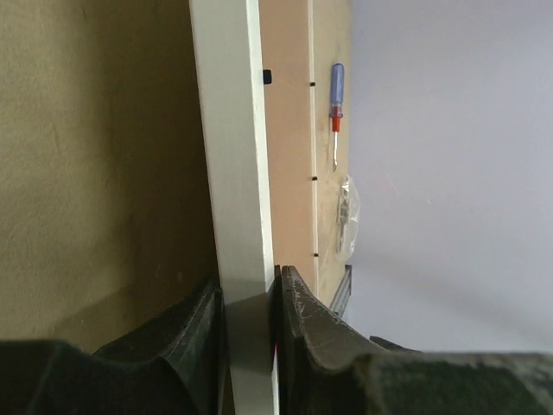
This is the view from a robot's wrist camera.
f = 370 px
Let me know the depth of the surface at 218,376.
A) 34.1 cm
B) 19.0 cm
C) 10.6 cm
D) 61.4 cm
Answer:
C)
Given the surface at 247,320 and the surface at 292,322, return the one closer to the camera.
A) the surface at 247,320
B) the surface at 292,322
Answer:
B)
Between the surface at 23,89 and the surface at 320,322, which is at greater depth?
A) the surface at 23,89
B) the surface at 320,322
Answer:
A)
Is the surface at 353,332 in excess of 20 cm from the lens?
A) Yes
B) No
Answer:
B)
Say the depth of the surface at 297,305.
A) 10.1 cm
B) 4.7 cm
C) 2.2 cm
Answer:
A)
